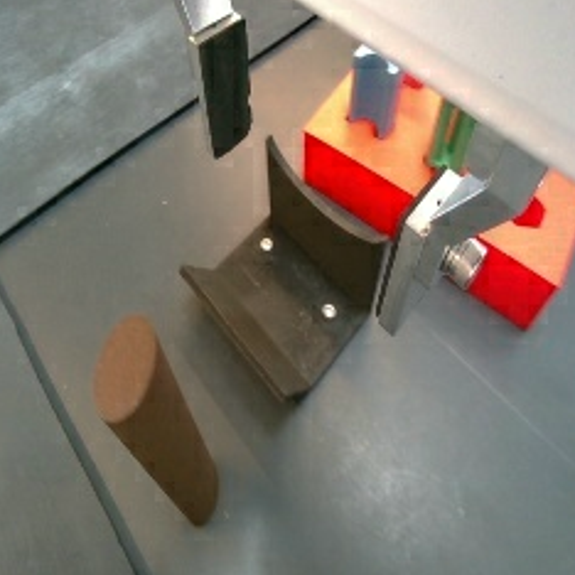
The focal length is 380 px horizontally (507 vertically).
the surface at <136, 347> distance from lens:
14.9 centimeters.
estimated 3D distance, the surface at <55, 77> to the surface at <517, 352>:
47.6 centimeters.
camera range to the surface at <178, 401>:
17.5 centimeters.
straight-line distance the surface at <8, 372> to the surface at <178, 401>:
19.6 centimeters.
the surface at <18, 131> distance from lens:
37.4 centimeters.
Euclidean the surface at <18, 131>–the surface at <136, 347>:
33.4 centimeters.
